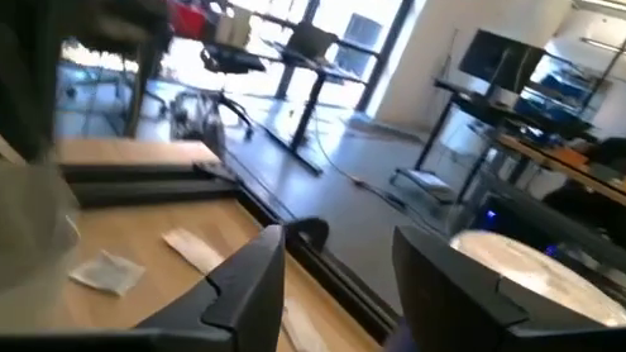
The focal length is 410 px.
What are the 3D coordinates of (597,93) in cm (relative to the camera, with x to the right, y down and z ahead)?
(282.3, -82.3, 406.1)

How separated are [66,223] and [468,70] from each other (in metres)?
3.76

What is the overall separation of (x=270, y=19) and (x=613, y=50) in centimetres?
356.0

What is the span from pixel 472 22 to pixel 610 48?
1.46m

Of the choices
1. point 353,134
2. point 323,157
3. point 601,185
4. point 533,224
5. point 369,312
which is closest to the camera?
point 369,312

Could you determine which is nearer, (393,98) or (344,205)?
(344,205)

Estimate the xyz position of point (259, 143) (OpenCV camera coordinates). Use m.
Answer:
(-0.455, -0.277, 3.493)

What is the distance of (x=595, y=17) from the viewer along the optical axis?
4.44 meters

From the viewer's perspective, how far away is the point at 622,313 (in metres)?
0.21

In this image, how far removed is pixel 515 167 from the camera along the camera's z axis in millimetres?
3286

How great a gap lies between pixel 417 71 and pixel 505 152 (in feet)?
7.12

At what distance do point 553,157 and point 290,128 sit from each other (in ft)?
7.22

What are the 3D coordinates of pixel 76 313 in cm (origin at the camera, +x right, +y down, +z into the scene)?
(-20.0, 11.6, 34.2)

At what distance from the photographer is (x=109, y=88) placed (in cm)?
310.6

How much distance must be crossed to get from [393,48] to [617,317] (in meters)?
5.09

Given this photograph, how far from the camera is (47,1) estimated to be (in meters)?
0.18

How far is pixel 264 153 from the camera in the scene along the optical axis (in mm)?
3351

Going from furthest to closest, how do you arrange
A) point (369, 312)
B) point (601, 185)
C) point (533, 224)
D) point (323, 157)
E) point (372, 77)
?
1. point (372, 77)
2. point (323, 157)
3. point (533, 224)
4. point (601, 185)
5. point (369, 312)

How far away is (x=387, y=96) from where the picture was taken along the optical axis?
5127mm

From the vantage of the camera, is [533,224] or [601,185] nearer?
[601,185]

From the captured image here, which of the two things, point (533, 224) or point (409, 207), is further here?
point (409, 207)

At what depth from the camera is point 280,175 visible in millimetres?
3105

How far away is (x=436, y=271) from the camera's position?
78mm
